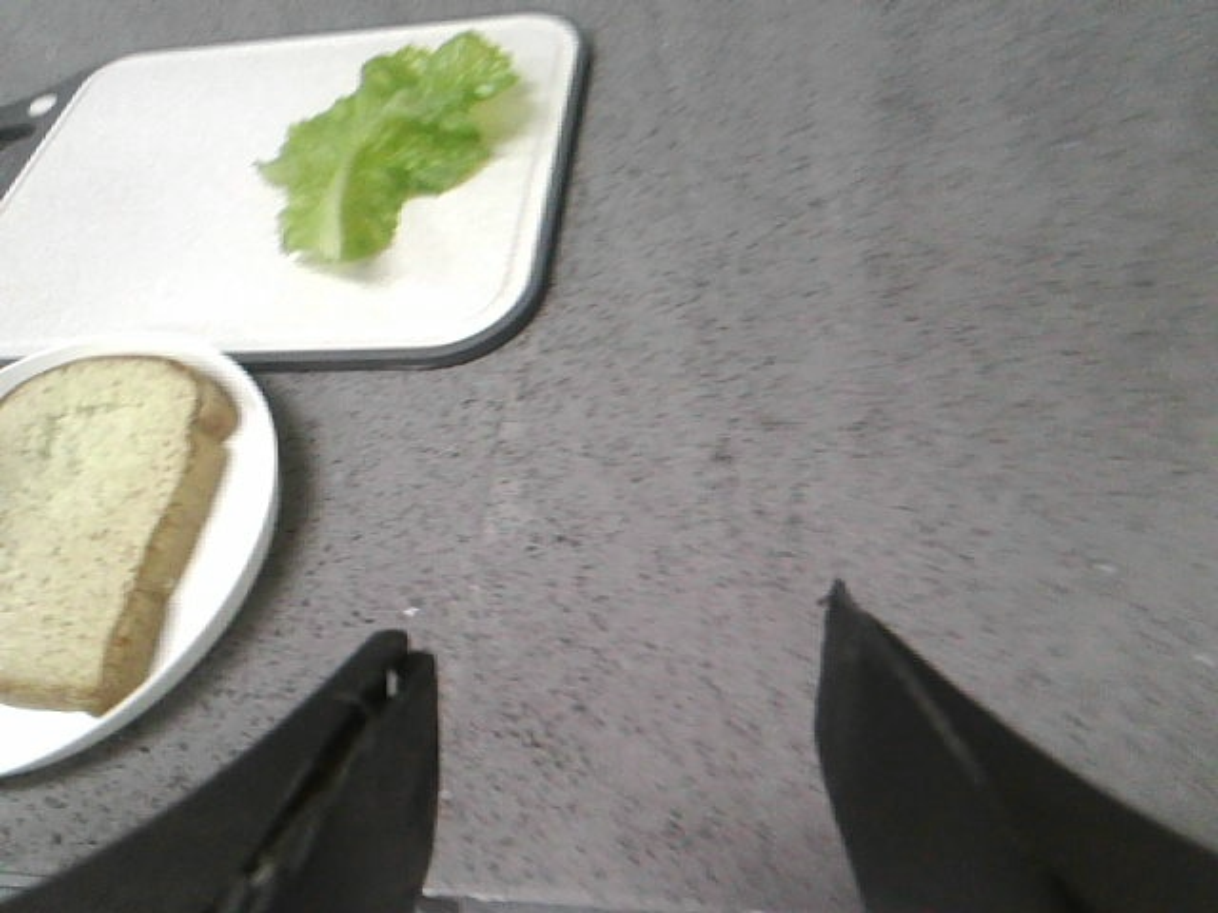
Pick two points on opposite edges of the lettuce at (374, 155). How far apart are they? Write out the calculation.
True size ≈ 13.6 cm
Endpoints: (281, 235), (499, 50)
Apparent size = √((499 − 281)² + (235 − 50)²) = 286 px
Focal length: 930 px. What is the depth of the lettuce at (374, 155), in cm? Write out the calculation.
Depth = focal length × true size / apparent size = 930 × 13.6 / 286 = 44.2 cm
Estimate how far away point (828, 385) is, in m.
0.34
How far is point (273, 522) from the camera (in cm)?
33.6
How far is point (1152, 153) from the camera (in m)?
0.38
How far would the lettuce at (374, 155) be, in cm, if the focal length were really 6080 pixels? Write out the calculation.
Depth = focal length × true size / apparent size = 6080 × 13.6 / 286 = 289.1 cm
